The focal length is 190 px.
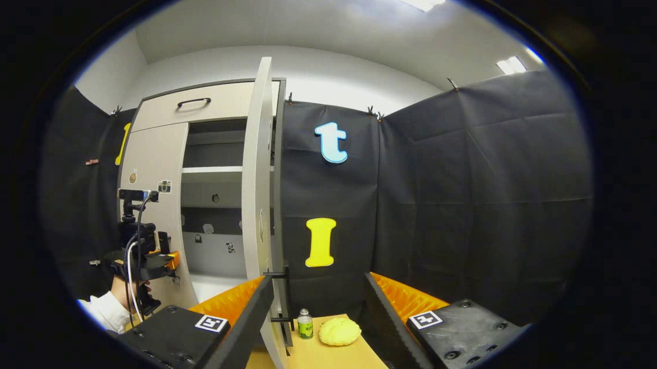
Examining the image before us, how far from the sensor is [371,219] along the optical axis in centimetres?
94.9

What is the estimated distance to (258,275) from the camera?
6.74 inches

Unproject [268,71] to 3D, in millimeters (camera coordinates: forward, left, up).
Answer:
(213, 82, 187)

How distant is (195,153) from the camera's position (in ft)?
1.982

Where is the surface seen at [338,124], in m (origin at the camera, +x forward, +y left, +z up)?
(1.024, -0.062, 0.393)

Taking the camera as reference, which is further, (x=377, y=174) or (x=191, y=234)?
(x=377, y=174)

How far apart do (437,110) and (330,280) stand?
45.13 inches

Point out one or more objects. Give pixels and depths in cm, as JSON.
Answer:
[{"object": "handle", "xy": [194, 102], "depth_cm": 38.7}, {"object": "small green bottle", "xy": [304, 323], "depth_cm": 53.3}]

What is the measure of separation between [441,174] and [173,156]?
3.232ft

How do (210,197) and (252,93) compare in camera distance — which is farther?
(210,197)

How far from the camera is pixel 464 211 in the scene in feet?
2.007

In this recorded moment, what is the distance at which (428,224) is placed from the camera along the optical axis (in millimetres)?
738

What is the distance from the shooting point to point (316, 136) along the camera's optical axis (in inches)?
37.61

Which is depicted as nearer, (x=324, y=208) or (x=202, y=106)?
(x=202, y=106)

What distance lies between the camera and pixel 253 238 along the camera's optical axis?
0.176 m

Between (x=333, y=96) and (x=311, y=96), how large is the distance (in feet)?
0.517

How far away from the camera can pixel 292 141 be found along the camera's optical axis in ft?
2.972

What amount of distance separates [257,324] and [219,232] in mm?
665
